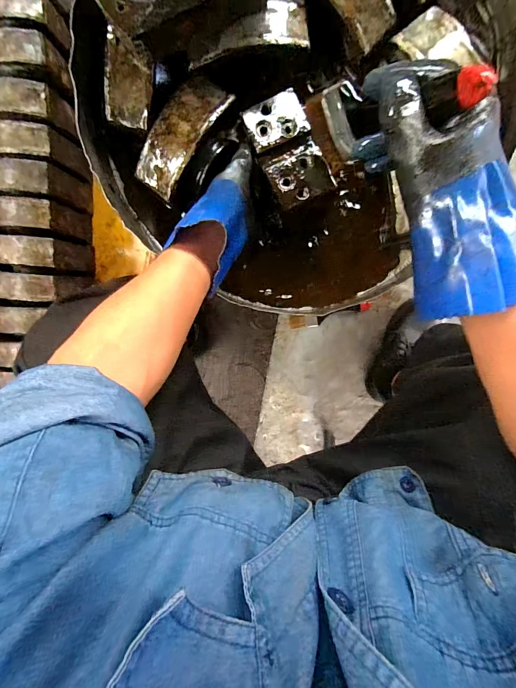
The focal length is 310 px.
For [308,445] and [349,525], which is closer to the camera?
[349,525]

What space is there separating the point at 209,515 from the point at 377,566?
0.126m

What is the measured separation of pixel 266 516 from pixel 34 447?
179 millimetres

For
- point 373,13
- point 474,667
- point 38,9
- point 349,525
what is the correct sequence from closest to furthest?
1. point 474,667
2. point 349,525
3. point 373,13
4. point 38,9

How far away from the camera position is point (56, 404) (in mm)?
218

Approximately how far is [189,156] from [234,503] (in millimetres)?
420

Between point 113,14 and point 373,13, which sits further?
point 373,13

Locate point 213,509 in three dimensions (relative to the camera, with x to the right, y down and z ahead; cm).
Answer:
(-3.5, 13.1, 24.5)

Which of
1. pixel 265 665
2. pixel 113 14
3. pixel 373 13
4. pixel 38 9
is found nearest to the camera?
pixel 265 665

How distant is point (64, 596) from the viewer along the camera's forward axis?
15.7cm

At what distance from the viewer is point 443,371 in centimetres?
40.3

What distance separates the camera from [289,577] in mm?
209

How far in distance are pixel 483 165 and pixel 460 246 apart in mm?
61

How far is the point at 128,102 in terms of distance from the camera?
1.349 ft

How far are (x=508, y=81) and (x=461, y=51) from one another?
0.105 metres

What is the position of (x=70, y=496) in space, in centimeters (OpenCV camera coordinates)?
(-11.3, 9.2, 18.7)

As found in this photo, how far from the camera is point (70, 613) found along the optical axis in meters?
0.156

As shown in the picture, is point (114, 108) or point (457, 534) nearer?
point (457, 534)

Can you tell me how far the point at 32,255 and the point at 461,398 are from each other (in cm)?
85.6

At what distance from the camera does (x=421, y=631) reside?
18.8cm

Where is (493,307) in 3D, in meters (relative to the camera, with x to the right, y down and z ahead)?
(0.175, -0.027, 0.231)

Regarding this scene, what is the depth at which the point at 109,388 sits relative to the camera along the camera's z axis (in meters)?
0.249

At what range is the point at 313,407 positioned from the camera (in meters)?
0.866
